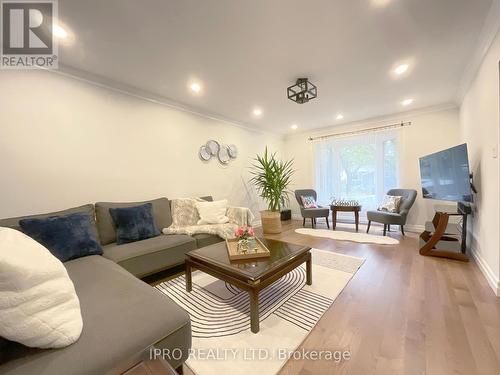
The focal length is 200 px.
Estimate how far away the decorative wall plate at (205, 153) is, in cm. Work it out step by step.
Endpoints: (200, 147), (208, 161)
Physical size ≈ 31.0 cm
Size in pixels = √((208 - 200)² + (161 - 147)²) = 16 px
Distance = focal length · physical size / size in pixels = 200 · 31.0 / 16 = 387.5 cm
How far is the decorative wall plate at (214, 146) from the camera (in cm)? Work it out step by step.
Endpoints: (213, 139), (213, 156)
Physical size ≈ 32.9 cm
Size in pixels = 156 - 139 = 17 px
Distance = focal length · physical size / size in pixels = 200 · 32.9 / 17 = 387.1 cm
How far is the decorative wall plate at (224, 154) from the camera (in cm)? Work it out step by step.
Endpoints: (220, 145), (226, 164)
Physical size ≈ 42.0 cm
Size in pixels = √((226 - 220)² + (164 - 145)²) = 20 px
Distance = focal length · physical size / size in pixels = 200 · 42.0 / 20 = 420.0 cm
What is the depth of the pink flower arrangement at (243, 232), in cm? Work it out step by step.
Endpoints: (234, 233), (254, 233)
Physical size ≈ 20.4 cm
Size in pixels = 254 - 234 = 20 px
Distance = focal length · physical size / size in pixels = 200 · 20.4 / 20 = 204.0 cm
